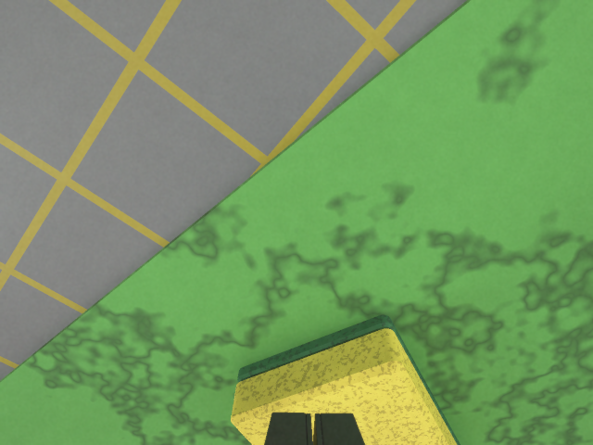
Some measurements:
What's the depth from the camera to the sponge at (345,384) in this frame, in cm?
14 cm.
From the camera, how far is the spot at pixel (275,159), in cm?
13 cm.
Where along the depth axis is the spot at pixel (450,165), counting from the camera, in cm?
13 cm.
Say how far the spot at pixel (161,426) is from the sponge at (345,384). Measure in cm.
10 cm.
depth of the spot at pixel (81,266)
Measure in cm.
15 cm.
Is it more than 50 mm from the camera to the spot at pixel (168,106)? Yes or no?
Yes.
